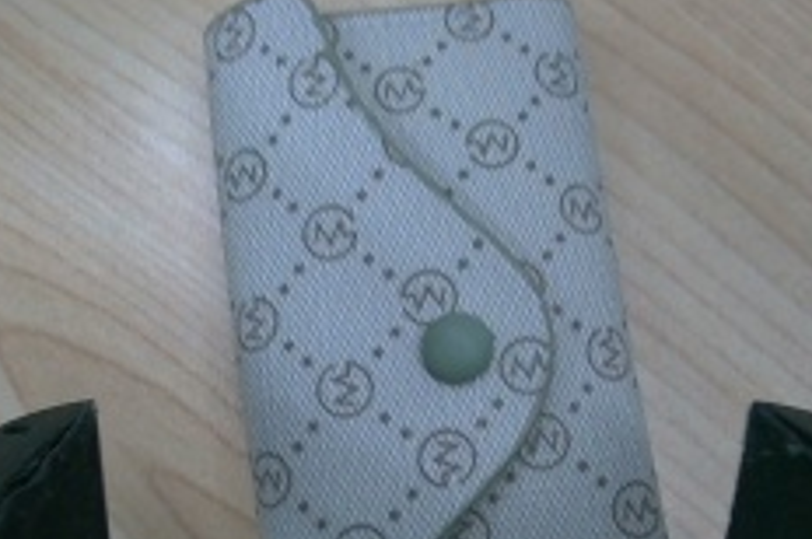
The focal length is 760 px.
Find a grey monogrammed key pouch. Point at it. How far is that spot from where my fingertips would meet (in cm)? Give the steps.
Where the fingertips would meet: at (412, 432), depth: about 11.2 cm
Grey monogrammed key pouch: at (453, 456), depth: about 11.1 cm
Forward = object depth - fingertip depth = 11.1 - 11.2 = -0.1 cm
Right of the fingertips: about 0.6 cm
Down from the fingertips: about 0.4 cm
Total distance = sqrt(forward^2 + right^2 + down^2) = sqrt((-0.1)^2 + 0.6^2 + 0.4^2) = 0.7 cm
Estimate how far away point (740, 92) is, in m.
0.144
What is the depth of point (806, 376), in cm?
13.8
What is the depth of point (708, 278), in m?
0.140
